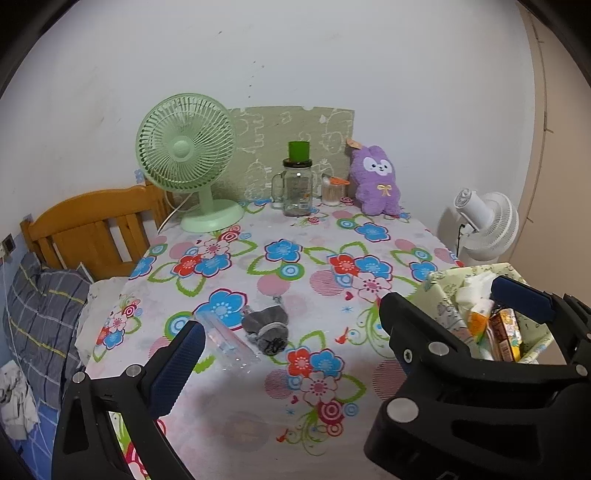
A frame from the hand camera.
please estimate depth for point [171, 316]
302 millimeters
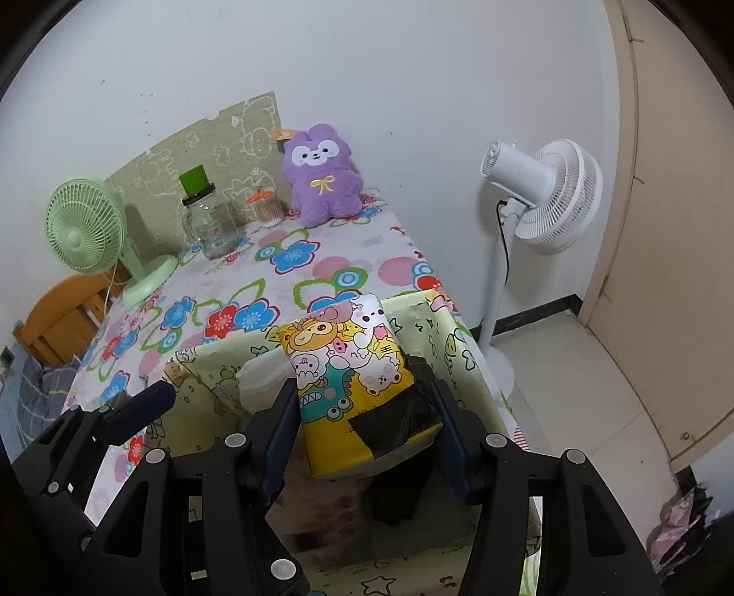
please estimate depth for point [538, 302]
1049 millimeters
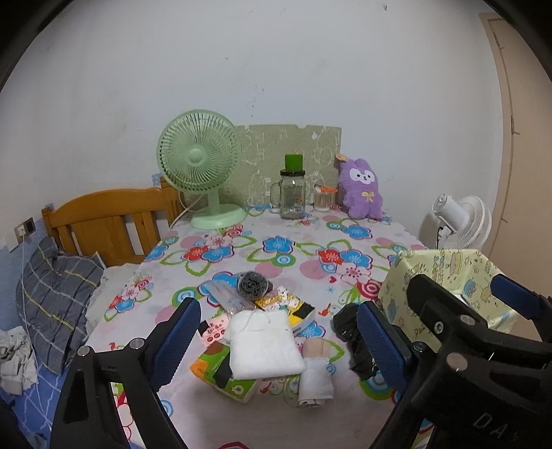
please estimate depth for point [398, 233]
536 millimeters
